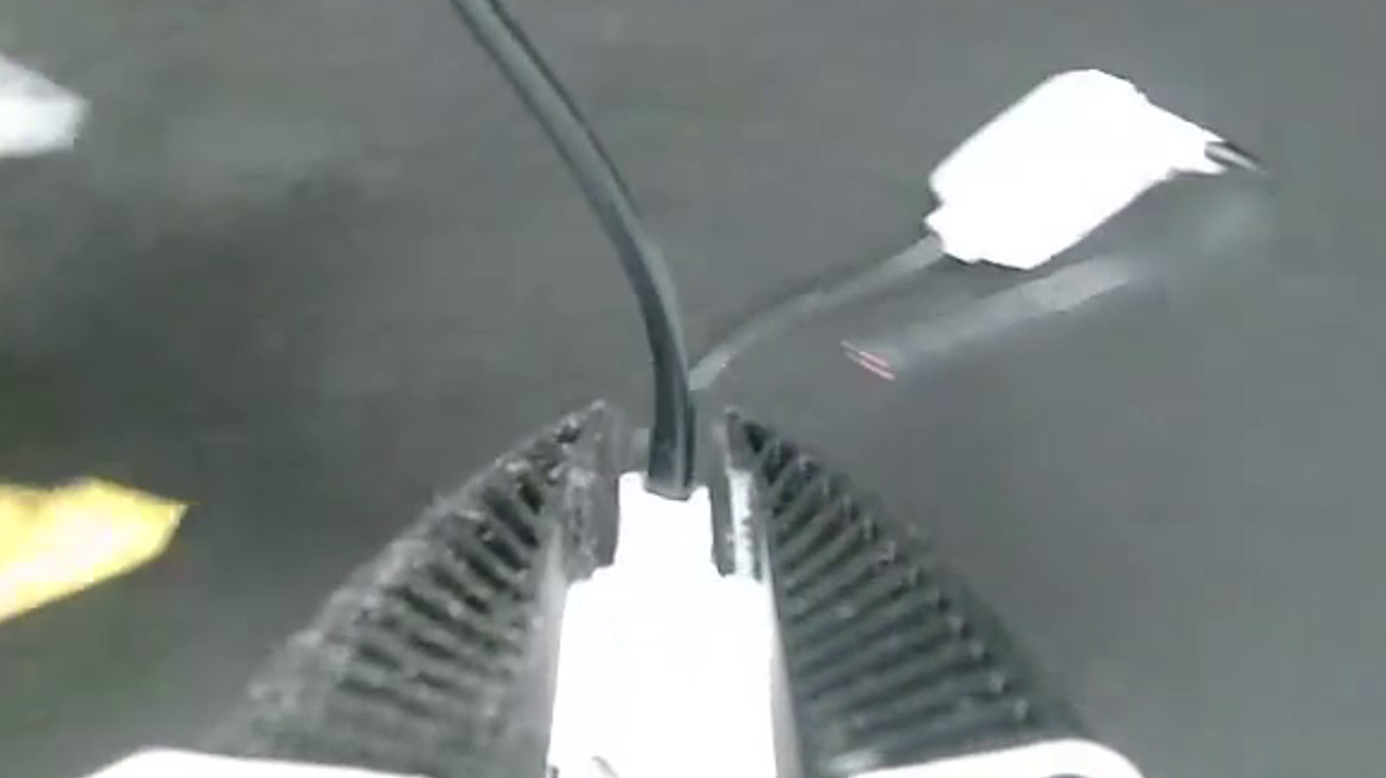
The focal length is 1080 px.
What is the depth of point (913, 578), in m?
0.105
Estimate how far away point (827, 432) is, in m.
0.289
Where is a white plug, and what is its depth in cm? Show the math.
Pixel: (1066, 159)
Opposite edges: (1031, 91), (1099, 223)
Apparent size = sqrt((1099 - 1031)^2 + (223 - 91)^2) = 148 px
Real size: about 4.2 cm
Distance from the camera = focal length * real size / apparent size = 1080 * 4.2 / 148 = 30.6 cm
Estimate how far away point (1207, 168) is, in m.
0.314
